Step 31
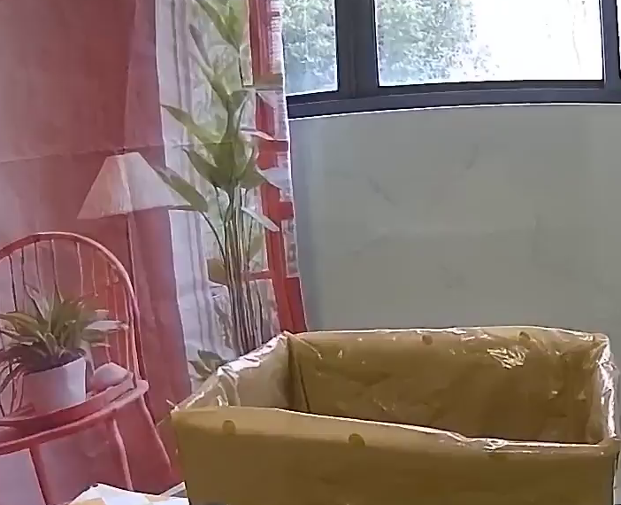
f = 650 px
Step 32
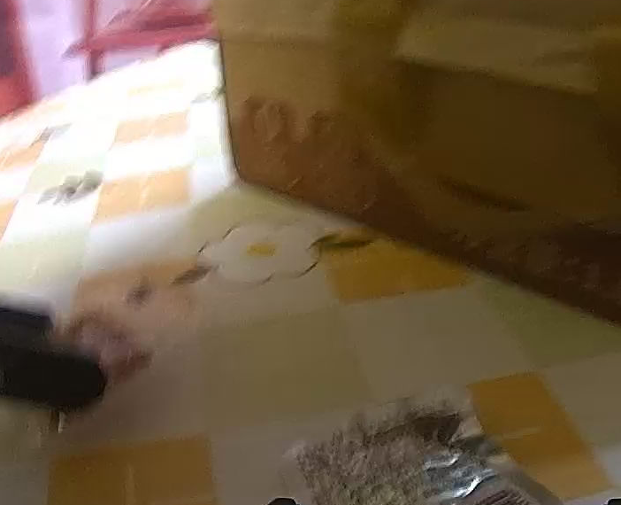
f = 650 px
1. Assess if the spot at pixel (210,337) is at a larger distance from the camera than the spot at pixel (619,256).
yes
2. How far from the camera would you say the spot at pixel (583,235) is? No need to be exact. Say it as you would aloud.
twenty-two centimetres
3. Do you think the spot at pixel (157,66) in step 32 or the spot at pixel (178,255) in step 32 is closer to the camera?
the spot at pixel (178,255) in step 32
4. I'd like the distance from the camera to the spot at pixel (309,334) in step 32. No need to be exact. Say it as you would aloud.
twenty-four centimetres
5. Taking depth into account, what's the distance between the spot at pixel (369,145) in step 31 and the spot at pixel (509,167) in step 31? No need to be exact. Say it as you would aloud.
thirty-nine centimetres
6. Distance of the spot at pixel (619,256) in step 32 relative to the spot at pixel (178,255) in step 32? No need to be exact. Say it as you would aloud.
nineteen centimetres
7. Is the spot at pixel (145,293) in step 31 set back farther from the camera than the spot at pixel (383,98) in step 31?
no
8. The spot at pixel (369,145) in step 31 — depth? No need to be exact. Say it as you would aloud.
one hundred eighty-two centimetres
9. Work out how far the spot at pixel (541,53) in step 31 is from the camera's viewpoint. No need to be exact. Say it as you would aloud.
one hundred seventy-nine centimetres
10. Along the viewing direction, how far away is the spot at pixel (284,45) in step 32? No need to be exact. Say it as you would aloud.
twenty-eight centimetres
